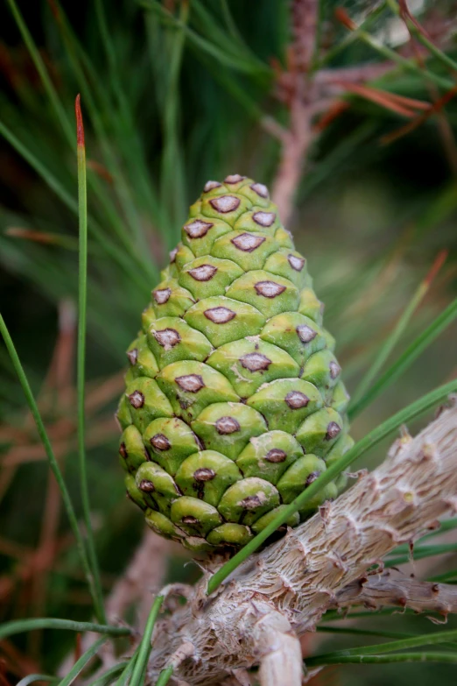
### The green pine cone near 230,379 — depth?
about 189 mm

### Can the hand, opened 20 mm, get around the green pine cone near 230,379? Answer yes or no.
no

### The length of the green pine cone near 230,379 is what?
about 76 mm

